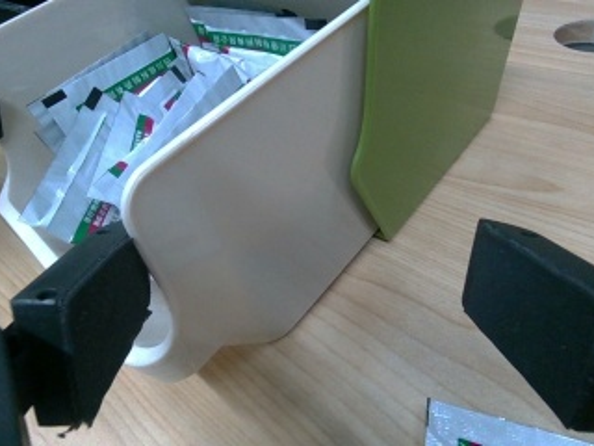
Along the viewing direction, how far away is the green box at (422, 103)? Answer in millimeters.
157
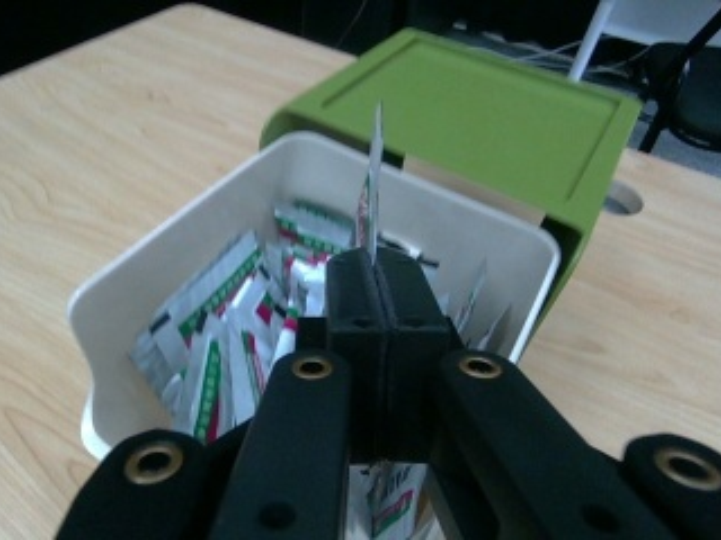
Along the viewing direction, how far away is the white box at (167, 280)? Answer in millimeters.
191
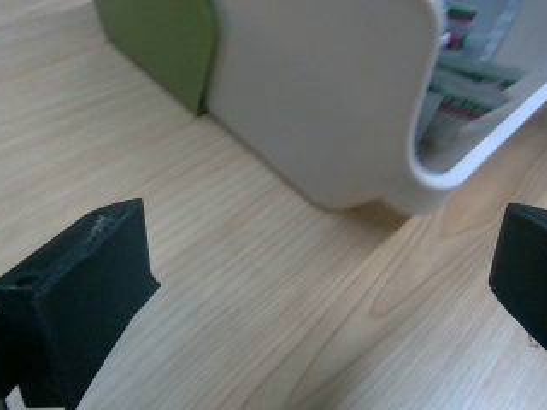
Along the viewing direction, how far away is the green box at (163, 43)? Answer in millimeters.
207
